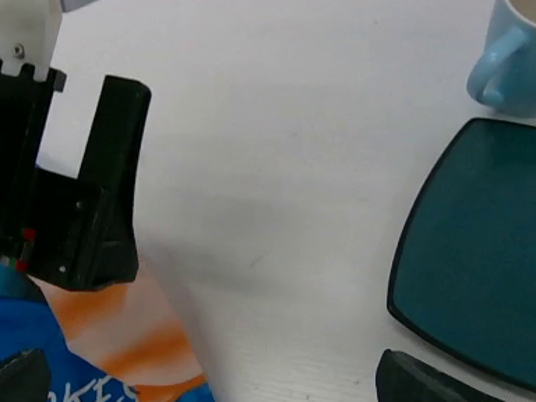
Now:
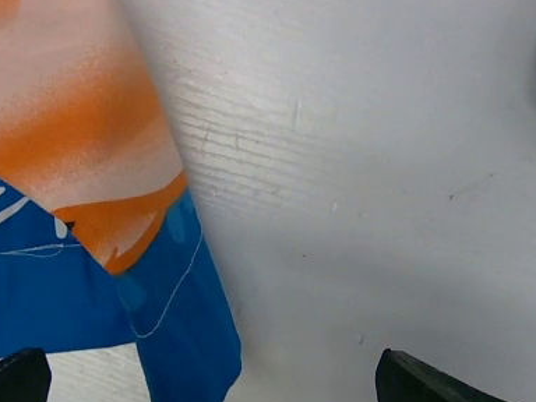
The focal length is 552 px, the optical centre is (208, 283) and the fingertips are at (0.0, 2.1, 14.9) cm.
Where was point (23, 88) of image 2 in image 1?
[125, 339]
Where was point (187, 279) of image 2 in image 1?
out of view
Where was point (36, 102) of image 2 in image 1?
[130, 344]
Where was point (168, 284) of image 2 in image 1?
out of view
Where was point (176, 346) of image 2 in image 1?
out of view
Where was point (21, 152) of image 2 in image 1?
[120, 366]
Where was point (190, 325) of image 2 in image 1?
out of view
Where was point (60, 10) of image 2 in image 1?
[142, 304]
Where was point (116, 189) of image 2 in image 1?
[158, 380]
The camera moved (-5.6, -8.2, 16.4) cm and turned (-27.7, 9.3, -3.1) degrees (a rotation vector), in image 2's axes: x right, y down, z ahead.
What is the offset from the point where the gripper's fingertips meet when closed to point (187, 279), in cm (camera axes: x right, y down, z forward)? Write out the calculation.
Same point in image 1: out of view, so can't triangulate
Estimated depth ≈ 20.2 cm
Right of the camera = (x - centre x) * depth / focal length = (187 - 208) * 20.2 / 552 = -0.8 cm
Down from the camera = (y - centre y) * depth / focal length = (279 - 283) * 20.2 / 552 = -0.1 cm
Offset = (right, down, depth) - fingertips = (-0.8, -0.1, 20.2) - (0.0, 2.1, 14.9) = (-0.8, -2.2, 5.3) cm
Would closing now pinch that exact spot? no
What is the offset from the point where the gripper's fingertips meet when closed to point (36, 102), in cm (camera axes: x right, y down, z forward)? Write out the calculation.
Same point in image 1: (130, 344)
Lens distortion: small
Corrected for the turn = (130, 344) rotated by (27.7, -9.3, 3.1) degrees = (29, 55)
Parallax in y = 55 - 102 = -47 px
Pixels from centre = 55 - 283 = -228 px
Depth = (focal length * move down - pixels from centre * move ahead) / parallax = (552 * (-8.2) - (-228) * 16.4) / (-47) = (-4526.4 - (-3739.2)) / (-47) = -787.2 / (-47) = 16.7 cm
Right of the camera = (x - centre x) * depth / focal length = (36 - 208) * 16.7 / 552 = -5.2 cm
Down from the camera = (y - centre y) * depth / focal length = (102 - 283) * 16.7 / 552 = -5.5 cm
Offset = (right, down, depth) - fingertips = (-5.2, -5.5, 16.7) - (0.0, 2.1, 14.9) = (-5.2, -7.6, 1.8) cm
Would closing now pinch that exact spot? no
